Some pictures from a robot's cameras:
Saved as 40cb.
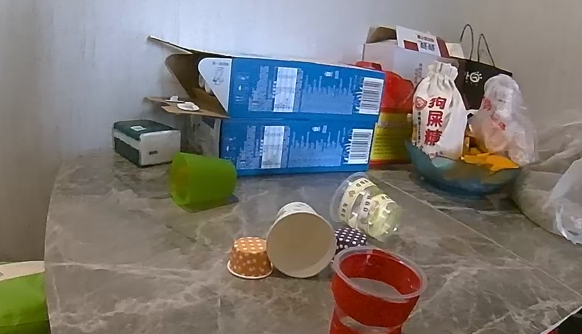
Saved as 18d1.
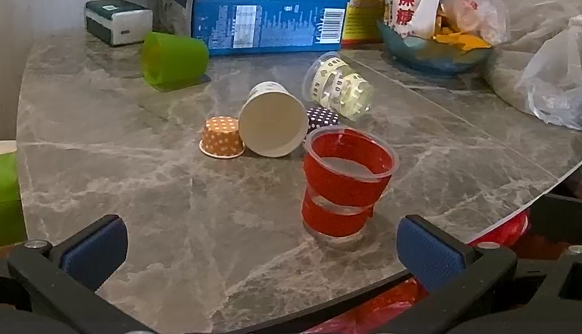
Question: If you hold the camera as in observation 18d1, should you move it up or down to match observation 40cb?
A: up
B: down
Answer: A

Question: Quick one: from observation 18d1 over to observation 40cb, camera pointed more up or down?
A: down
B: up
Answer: B

